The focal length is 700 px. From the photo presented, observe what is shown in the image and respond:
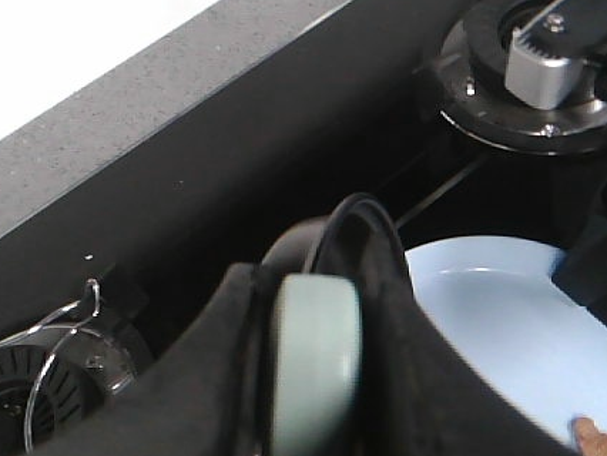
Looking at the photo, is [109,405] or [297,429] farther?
[297,429]

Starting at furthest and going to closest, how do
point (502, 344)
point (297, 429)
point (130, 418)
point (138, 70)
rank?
point (138, 70) > point (502, 344) > point (297, 429) > point (130, 418)

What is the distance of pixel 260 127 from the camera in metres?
0.526

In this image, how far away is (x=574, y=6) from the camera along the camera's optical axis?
262mm

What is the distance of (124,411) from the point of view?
0.076 meters

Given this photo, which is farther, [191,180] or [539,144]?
[191,180]

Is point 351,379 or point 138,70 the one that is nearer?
point 351,379

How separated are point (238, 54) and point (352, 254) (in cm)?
45.2

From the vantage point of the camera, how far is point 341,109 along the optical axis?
514 mm

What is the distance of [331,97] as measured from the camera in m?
0.524

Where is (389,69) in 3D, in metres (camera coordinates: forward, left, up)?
(0.524, -0.066, 0.121)

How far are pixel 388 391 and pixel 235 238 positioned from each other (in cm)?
38.4

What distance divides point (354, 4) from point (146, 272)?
0.283m

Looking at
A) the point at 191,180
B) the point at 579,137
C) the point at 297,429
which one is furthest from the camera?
the point at 191,180

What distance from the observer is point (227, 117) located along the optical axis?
542mm

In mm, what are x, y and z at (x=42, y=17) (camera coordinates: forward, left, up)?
(547, 206, 166)

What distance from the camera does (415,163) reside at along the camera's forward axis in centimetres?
46.7

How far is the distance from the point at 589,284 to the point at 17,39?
1.496ft

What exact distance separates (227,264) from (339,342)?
36.8 centimetres

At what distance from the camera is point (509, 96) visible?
1.509ft

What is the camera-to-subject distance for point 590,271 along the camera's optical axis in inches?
12.54

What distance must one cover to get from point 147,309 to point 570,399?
0.261 meters

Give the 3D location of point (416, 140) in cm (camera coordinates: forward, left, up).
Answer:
(47.8, -7.8, 6.0)
